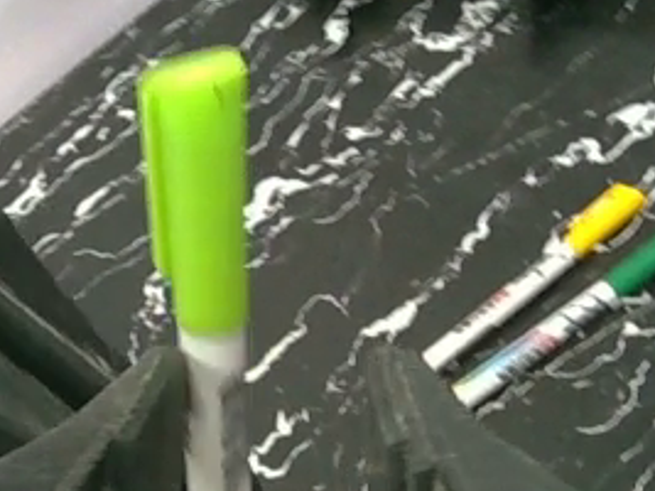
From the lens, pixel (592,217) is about 429 millimetres away.
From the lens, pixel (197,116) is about 128 millimetres away.
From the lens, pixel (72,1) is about 725 millimetres away.
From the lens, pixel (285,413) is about 440 millimetres away.
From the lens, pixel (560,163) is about 470 millimetres away.
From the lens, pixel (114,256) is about 559 millimetres away.
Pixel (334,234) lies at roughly 500 millimetres from the camera.
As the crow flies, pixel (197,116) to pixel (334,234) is 372 millimetres.
